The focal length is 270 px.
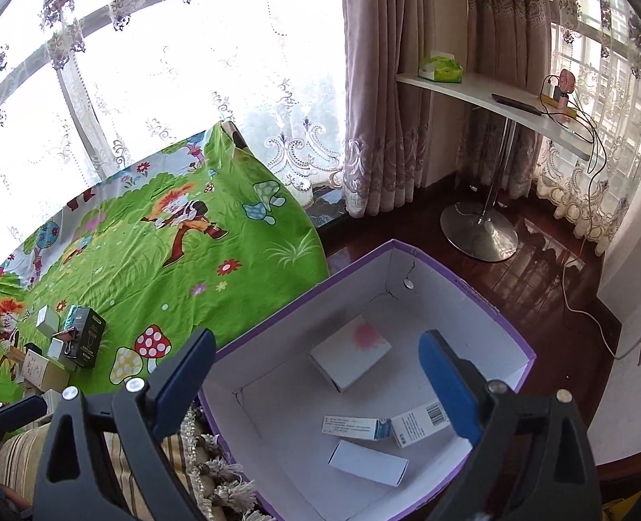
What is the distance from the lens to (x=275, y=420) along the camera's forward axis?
294mm

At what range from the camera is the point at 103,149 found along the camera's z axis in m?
0.53

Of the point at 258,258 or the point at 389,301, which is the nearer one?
the point at 258,258

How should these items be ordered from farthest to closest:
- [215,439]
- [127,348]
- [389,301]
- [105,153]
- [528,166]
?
[528,166] > [105,153] > [389,301] > [127,348] > [215,439]

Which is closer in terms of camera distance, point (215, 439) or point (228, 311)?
point (215, 439)

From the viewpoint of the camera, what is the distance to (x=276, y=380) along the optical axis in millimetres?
335

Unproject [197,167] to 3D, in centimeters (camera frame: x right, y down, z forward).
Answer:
(-30.1, -22.7, 57.2)

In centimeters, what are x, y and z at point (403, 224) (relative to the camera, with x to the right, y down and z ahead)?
(40.0, -17.3, 123.9)

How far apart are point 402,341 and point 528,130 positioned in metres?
1.31

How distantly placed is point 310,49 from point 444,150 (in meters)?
0.86

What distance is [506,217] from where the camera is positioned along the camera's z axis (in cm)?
124.1

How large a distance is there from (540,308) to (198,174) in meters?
1.37

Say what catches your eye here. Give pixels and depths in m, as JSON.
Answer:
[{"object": "blue-and-white medicine carton", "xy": [355, 427], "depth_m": 0.247}, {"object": "barcoded carton", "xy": [418, 422], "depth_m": 0.249}, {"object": "white side table", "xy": [499, 102], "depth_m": 0.533}, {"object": "pink stain", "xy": [366, 337], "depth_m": 0.335}, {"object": "purple cardboard box", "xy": [526, 358], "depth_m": 0.216}]

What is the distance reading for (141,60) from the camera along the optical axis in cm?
44.6

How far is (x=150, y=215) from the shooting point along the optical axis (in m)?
0.48

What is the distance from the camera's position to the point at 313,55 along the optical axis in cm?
70.2

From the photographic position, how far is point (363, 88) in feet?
2.40

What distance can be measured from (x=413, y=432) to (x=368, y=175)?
92.5 cm
